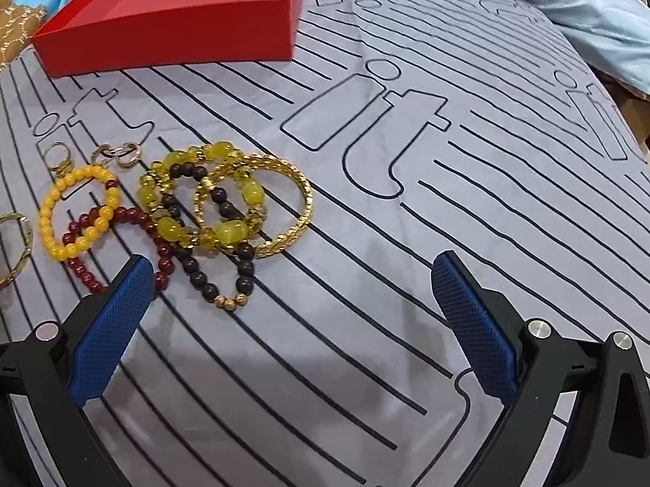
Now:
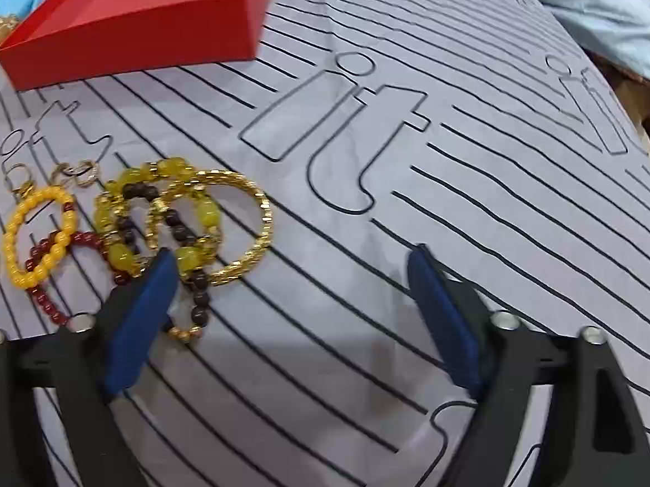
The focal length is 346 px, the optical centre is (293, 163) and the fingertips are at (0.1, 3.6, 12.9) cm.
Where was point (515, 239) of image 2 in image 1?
[525, 227]
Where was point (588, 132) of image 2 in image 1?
[591, 139]
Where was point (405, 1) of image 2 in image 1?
[426, 15]
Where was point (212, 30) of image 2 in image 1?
[249, 31]
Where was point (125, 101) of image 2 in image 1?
[166, 91]
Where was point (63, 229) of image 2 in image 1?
[106, 204]
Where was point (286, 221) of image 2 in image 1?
[325, 202]
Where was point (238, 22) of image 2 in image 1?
[275, 25]
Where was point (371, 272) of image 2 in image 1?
[400, 248]
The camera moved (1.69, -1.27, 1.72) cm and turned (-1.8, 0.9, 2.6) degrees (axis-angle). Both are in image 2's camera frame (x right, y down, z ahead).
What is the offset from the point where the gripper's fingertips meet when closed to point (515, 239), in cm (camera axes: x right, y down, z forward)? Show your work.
Same point in image 1: (525, 227)
Lens distortion: too large to triangulate
Depth by eye ≈ 13.5 cm
Right of the camera ≈ 10.4 cm
Down from the camera ≈ 3.6 cm
Offset = (right, down, depth) − fingertips = (10.4, 3.6, 13.5) − (0.1, 3.6, 12.9) = (10.3, 0.0, 0.6) cm
Between the fingers? no
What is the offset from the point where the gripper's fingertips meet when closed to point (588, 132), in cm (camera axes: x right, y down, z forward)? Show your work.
Same point in image 1: (591, 139)
Lens distortion: too large to triangulate
Depth by eye ≈ 16.9 cm
Right of the camera ≈ 20.0 cm
Down from the camera ≈ -2.1 cm
Offset = (right, down, depth) − fingertips = (20.0, -2.1, 16.9) − (0.1, 3.6, 12.9) = (19.9, -5.7, 4.0) cm
Between the fingers? no
